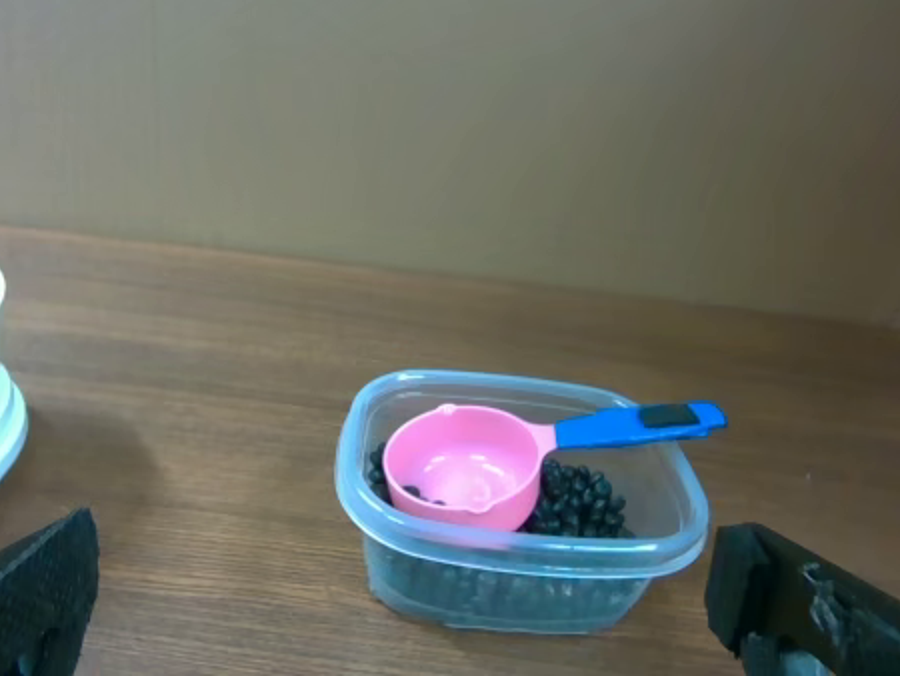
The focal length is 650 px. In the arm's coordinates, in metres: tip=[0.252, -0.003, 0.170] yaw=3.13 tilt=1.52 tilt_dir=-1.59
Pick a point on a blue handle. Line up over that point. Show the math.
Blue handle: pixel (645, 425)
Spot straight below the gripper: below the picture
Gap right in the picture ≈ 0.120 m
Gap up in the picture ≈ 0.174 m
Picture right, in the arm's axes = (cos(yaw), sin(yaw)) = (cos(3.13), sin(3.13)) = (-1.000, 0.012)
Picture up, in the arm's axes = (-sin(yaw), cos(yaw)) = (-0.012, -1.000)
Move = gap right × picture right + gap up × picture up = 0.120 × (-1.000, 0.012) + 0.174 × (-0.012, -1.000) = (-0.122, -0.173) m
Target = tip + move = (0.252, -0.003) + (-0.122, -0.173) = (0.130, -0.176) m
Distance to move = √((-0.122)² + (-0.173)²) = 0.212 m
Already lined up (within 0.02 m)? 0.212 ≥ 0.02, so no
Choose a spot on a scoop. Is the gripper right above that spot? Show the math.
Scoop: pixel (467, 453)
Spot straight below the gripper: below the picture
Gap right in the picture ≈ 0.044 m
Gap up in the picture ≈ 0.191 m
Picture right, in the arm's axes = (cos(yaw), sin(yaw)) = (cos(3.13), sin(3.13)) = (-1.000, 0.012)
Picture up, in the arm's axes = (-sin(yaw), cos(yaw)) = (-0.012, -1.000)
Move = gap right × picture right + gap up × picture up = 0.044 × (-1.000, 0.012) + 0.191 × (-0.012, -1.000) = (-0.046, -0.190) m
Target = tip + move = (0.252, -0.003) + (-0.046, -0.190) = (0.206, -0.193) m
Distance to move = √((-0.046)² + (-0.190)²) = 0.195 m
Lined up (within 0.02 m)? 0.195 ≥ 0.02, so no
